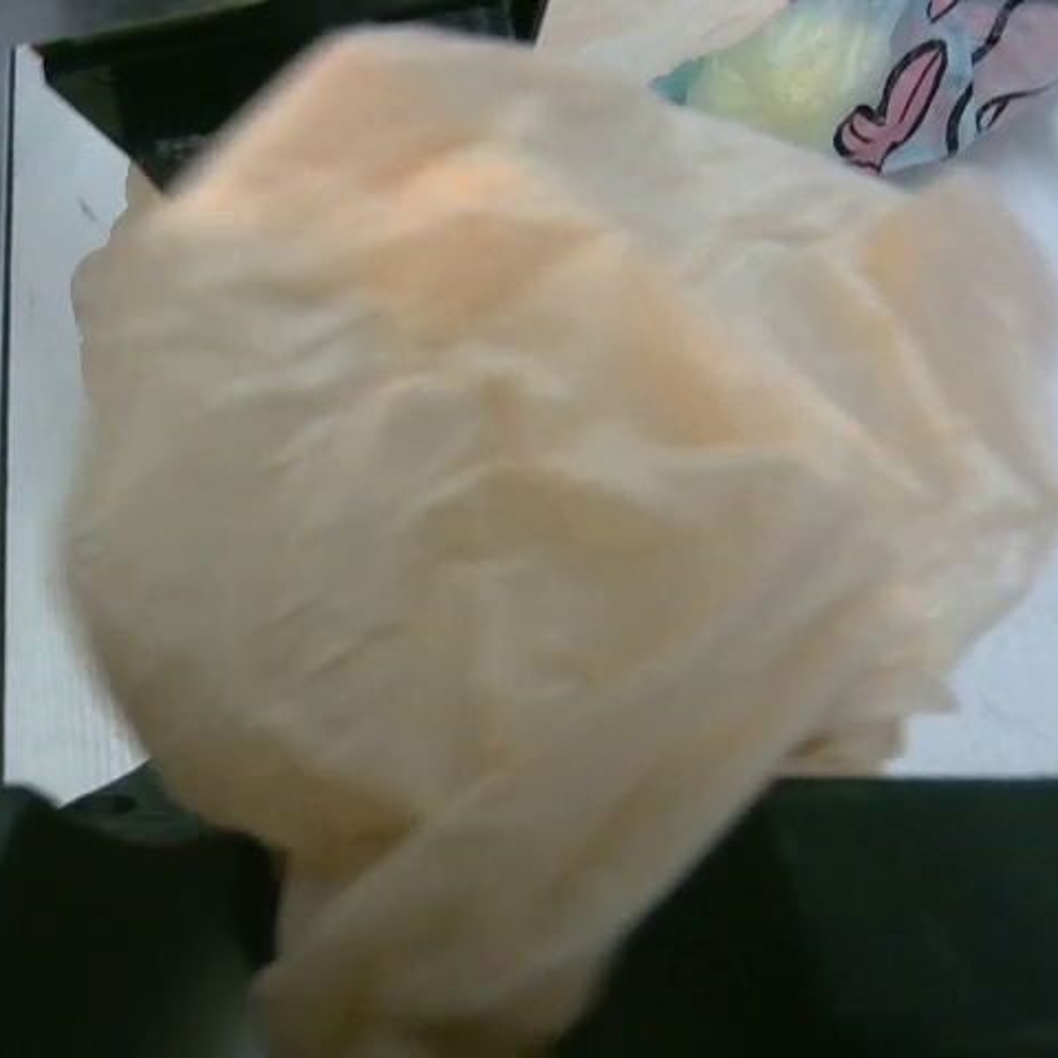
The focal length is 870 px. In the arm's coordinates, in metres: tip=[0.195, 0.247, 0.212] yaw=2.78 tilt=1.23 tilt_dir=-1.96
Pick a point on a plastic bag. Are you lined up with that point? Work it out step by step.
Plastic bag: at (887, 87)
Spot straight below the gripper: (360, 760)
Error right in the picture ~ 0.247 m
Error up in the picture ~ 0.310 m
Picture right, in the arm's axes = (cos(yaw), sin(yaw)) = (cos(2.78), sin(2.78)) = (-0.935, 0.354)
Picture up, in the arm's axes = (-sin(yaw), cos(yaw)) = (-0.354, -0.935)
Move = error right * picture right + error up * picture up = 0.247 * (-0.935, 0.354) + 0.310 * (-0.354, -0.935) = (-0.341, -0.202) m
New position = tip + move = (0.195, 0.247) + (-0.341, -0.202) = (-0.146, 0.045) m
Length of the move = sqrt((-0.341)**2 + (-0.202)**2) = 0.396 m
Lined up (within 0.02 m)? 0.396 >= 0.02, so no
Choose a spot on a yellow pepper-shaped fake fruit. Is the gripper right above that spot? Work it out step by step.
Yellow pepper-shaped fake fruit: at (814, 65)
Spot straight below the gripper: (360, 760)
Error right in the picture ~ 0.205 m
Error up in the picture ~ 0.307 m
Picture right, in the arm's axes = (cos(yaw), sin(yaw)) = (cos(2.78), sin(2.78)) = (-0.935, 0.354)
Picture up, in the arm's axes = (-sin(yaw), cos(yaw)) = (-0.354, -0.935)
Move = error right * picture right + error up * picture up = 0.205 * (-0.935, 0.354) + 0.307 * (-0.354, -0.935) = (-0.300, -0.214) m
New position = tip + move = (0.195, 0.247) + (-0.300, -0.214) = (-0.105, 0.033) m
Length of the move = sqrt((-0.300)**2 + (-0.214)**2) = 0.369 m
Lined up (within 0.02 m)? 0.369 >= 0.02, so no
